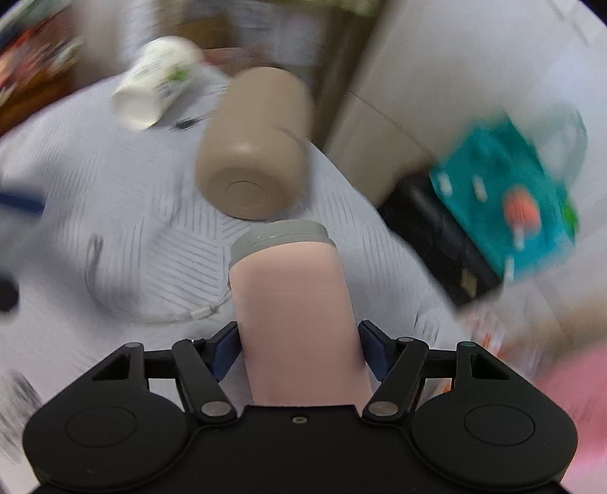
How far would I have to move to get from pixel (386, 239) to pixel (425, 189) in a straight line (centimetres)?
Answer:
Approximately 40.1 cm
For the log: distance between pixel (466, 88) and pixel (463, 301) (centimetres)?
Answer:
Approximately 48.9 cm
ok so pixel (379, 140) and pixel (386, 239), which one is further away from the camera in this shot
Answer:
Pixel (379, 140)
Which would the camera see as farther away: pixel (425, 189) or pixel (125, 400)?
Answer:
Pixel (425, 189)
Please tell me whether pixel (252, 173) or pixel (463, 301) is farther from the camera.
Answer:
Pixel (463, 301)
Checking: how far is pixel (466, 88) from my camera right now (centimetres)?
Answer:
Approximately 47.2 cm
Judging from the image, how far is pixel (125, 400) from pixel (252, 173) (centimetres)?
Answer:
Approximately 13.3 cm
